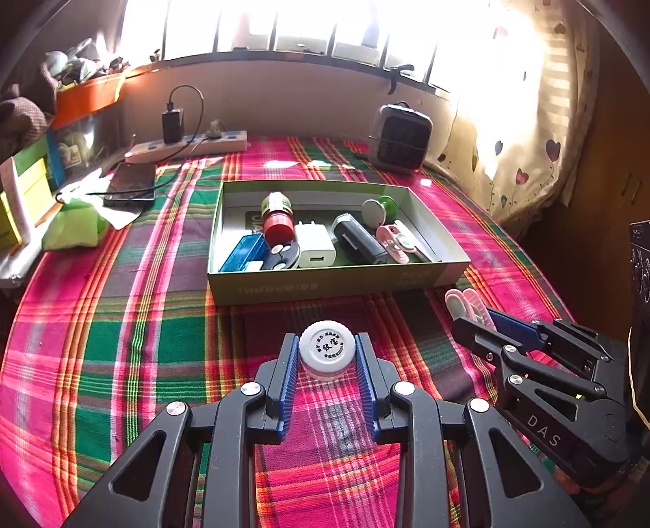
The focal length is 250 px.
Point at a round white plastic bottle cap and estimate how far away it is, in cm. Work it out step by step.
Position in the image: (327, 349)
Endpoints: (327, 320), (327, 377)
Size in pixels = 377 − 320 = 57 px
True size ≈ 2.7 cm
Depth = focal length × true size ÷ size in pixels = 250 × 2.7 ÷ 57 = 11.8 cm
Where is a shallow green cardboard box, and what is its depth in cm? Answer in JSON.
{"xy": [325, 280], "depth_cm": 18.8}
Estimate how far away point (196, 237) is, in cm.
23.2
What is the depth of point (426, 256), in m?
0.253
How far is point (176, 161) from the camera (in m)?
0.366
